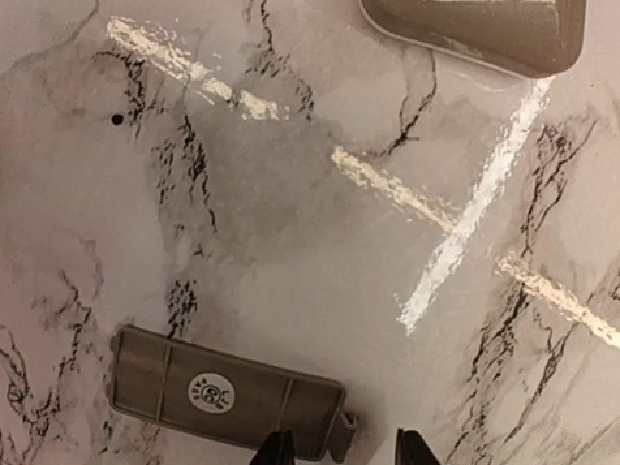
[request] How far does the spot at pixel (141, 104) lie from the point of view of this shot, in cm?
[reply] Roughly 8.8 centimetres.
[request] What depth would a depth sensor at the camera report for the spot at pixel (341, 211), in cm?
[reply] It's about 9.4 centimetres away.
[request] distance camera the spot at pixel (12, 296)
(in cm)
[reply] Its depth is about 9.4 centimetres.
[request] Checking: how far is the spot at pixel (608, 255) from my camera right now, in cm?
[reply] 9.9 centimetres, roughly.
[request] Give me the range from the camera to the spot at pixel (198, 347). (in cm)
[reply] I'd estimate 9.7 centimetres.
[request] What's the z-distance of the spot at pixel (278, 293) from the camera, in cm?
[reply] I'd say 9.7 centimetres.
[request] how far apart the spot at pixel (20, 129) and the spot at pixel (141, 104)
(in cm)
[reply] 3.3 centimetres
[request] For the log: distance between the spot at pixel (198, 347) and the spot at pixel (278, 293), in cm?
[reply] I get 2.3 centimetres.
